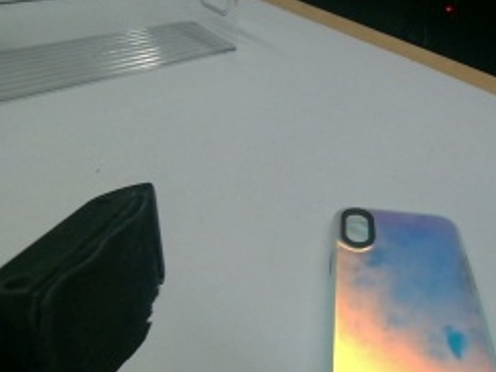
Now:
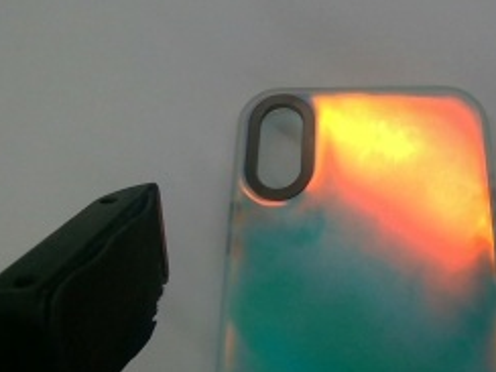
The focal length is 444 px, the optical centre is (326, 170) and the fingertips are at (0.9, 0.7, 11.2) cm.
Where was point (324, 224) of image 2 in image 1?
[385, 261]
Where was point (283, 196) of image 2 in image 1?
[362, 245]
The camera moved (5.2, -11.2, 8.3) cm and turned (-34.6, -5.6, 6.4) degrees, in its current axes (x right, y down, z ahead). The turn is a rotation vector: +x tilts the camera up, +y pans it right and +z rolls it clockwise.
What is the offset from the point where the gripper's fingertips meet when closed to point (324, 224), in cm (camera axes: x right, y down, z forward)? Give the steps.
Match in image 1: (385, 261)
Lens distortion: small
Without the rotation = (385, 261) rotated by (34.6, 5.6, -6.4) degrees = (431, -30)
Disparity in y = -30 - 224 = -254 px
Pixels from centre = -30 - 170 = -200 px
Depth = (focal length * move down - pixels from centre * move ahead) / disparity = (444 * (-11.2) - (-200) * 8.3) / (-254) = (-4972.8 - (-1660)) / (-254) = -3312.8 / (-254) = 13.0 cm
Right of the camera = (x - centre x) * depth / focal length = (324 - 326) * 13.0 / 444 = -0.1 cm
Down from the camera = (y - centre y) * depth / focal length = (224 - 170) * 13.0 / 444 = 1.6 cm
From the fingertips = (right, down, depth) - fingertips = (-0.1, 1.6, 13.0) - (0.9, 0.7, 11.2) = (-1.0, 0.9, 1.8) cm
If I closed now, would that point be between the fingertips? maybe
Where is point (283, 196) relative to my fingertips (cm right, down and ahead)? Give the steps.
Match in image 1: (362, 245)
Lens distortion: small
Without the rotation = (362, 245) rotated by (34.6, 5.6, -6.4) degrees = (405, -46)
Disparity in y = -46 - 196 = -242 px
Pixels from centre = -46 - 170 = -216 px
Depth = (focal length * move down - pixels from centre * move ahead) / disparity = (444 * (-11.2) - (-216) * 8.3) / (-242) = (-4972.8 - (-1792.8)) / (-242) = -3180 / (-242) = 13.1 cm
Right of the camera = (x - centre x) * depth / focal length = (283 - 326) * 13.1 / 444 = -1.3 cm
Down from the camera = (y - centre y) * depth / focal length = (196 - 170) * 13.1 / 444 = 0.8 cm
From the fingertips = (right, down, depth) - fingertips = (-1.3, 0.8, 13.1) - (0.9, 0.7, 11.2) = (-2.2, 0.1, 1.9) cm
If I closed now, would that point be between the fingertips? no
